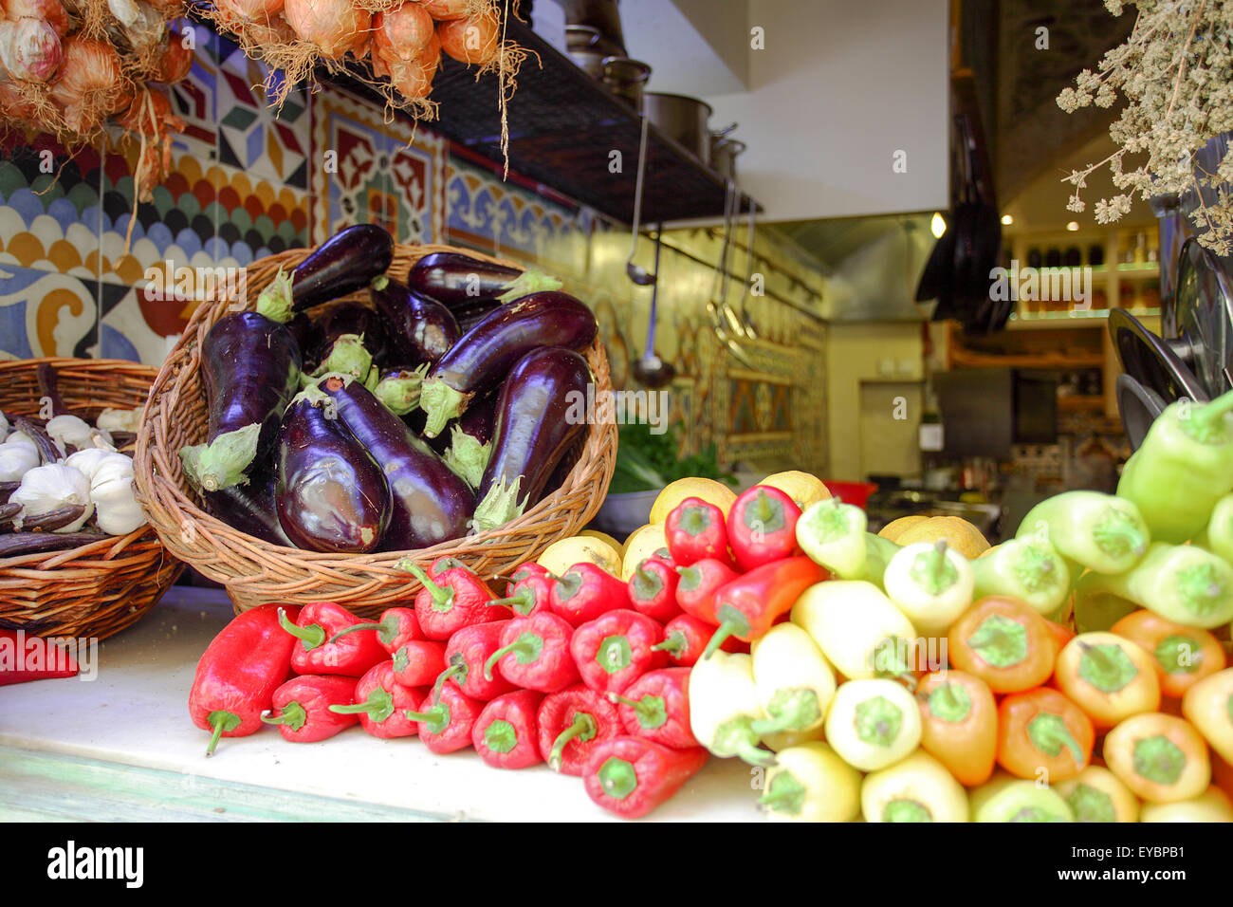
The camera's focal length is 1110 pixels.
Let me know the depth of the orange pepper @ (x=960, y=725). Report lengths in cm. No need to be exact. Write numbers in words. Seventy-one centimetres
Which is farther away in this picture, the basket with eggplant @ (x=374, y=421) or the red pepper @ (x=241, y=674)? The basket with eggplant
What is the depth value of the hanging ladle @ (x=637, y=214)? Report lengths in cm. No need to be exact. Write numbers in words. One hundred ninety-three centimetres
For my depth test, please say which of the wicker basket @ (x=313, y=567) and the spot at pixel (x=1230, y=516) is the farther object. The wicker basket @ (x=313, y=567)
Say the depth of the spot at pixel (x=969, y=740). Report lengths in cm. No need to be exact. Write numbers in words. Seventy-one centimetres
